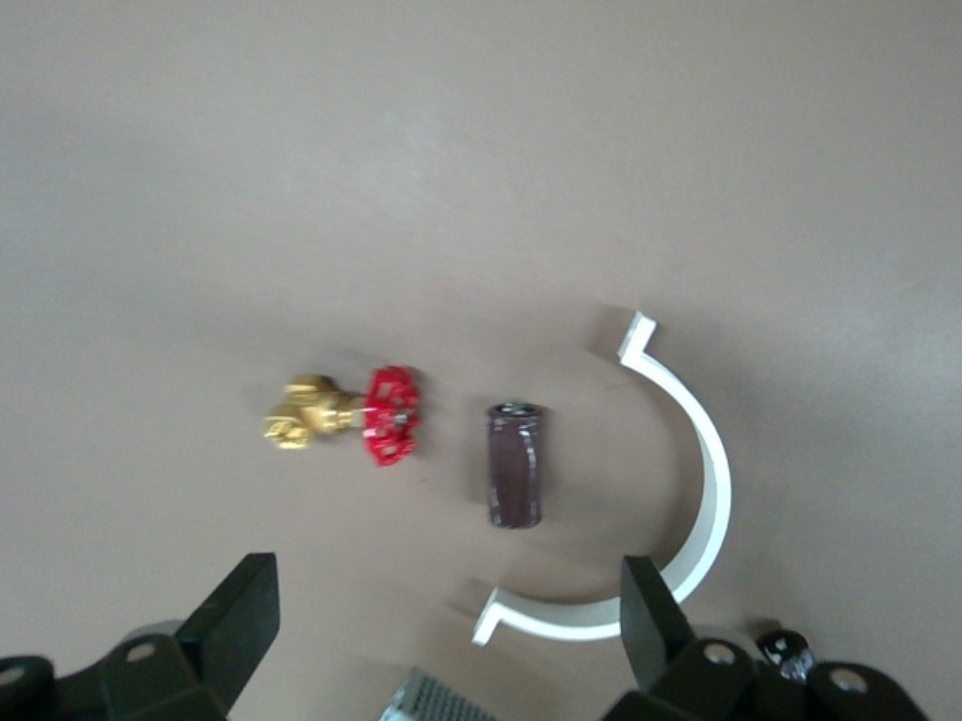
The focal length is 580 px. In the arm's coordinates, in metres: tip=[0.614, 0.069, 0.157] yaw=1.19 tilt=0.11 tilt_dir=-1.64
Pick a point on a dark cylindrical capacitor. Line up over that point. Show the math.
Dark cylindrical capacitor: pixel (513, 421)
Where the gripper would land: (494, 453)
Offset right in the image ≈ 0.010 m
Offset up in the image ≈ 0.017 m
Image right, in the arm's axes = (cos(yaw), sin(yaw)) = (cos(1.19), sin(1.19)) = (0.372, 0.928)
Image up, in the arm's axes = (-sin(yaw), cos(yaw)) = (-0.928, 0.372)
Move = offset right · image right + offset up · image up = 0.010 · (0.372, 0.928) + 0.017 · (-0.928, 0.372) = (-0.012, 0.016) m
New position = tip + move = (0.614, 0.069) + (-0.012, 0.016) = (0.602, 0.085) m
Length of the move = √((-0.012)² + 0.016²) = 0.02000 m
Lined up already (within 0.02 m)? 0.02000 ≥ 0.02, so no
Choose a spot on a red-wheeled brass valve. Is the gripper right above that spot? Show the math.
Red-wheeled brass valve: pixel (316, 406)
Where the gripper would land: (494, 453)
Offset right in the image ≈ -0.092 m
Offset up in the image ≈ 0.027 m
Image right, in the arm's axes = (cos(yaw), sin(yaw)) = (cos(1.19), sin(1.19)) = (0.372, 0.928)
Image up, in the arm's axes = (-sin(yaw), cos(yaw)) = (-0.928, 0.372)
Move = offset right · image right + offset up · image up = -0.092 · (0.372, 0.928) + 0.027 · (-0.928, 0.372) = (-0.059, -0.075) m
New position = tip + move = (0.614, 0.069) + (-0.059, -0.075) = (0.555, -0.006) m
Length of the move = √((-0.059)² + (-0.075)²) = 0.095 m
Lined up (within 0.02 m)? 0.095 ≥ 0.02, so no
